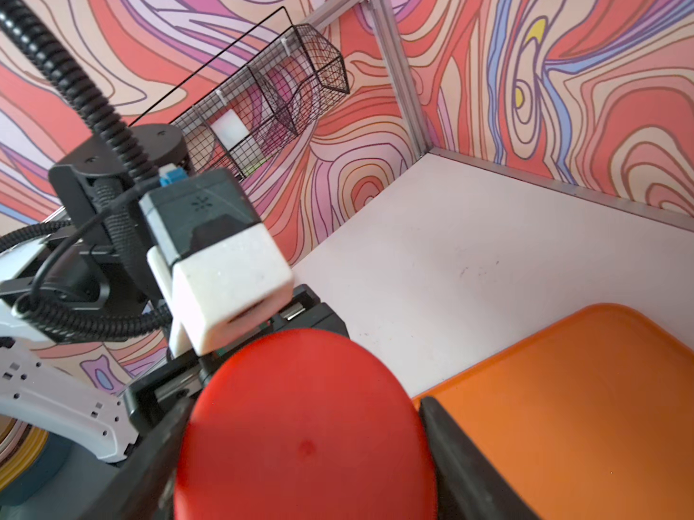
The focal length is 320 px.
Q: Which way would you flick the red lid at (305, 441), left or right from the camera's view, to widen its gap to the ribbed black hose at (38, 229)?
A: right
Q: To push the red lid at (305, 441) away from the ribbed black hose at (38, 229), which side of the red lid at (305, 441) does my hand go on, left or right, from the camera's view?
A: left
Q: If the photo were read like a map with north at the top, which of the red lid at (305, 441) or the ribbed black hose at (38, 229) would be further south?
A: the red lid
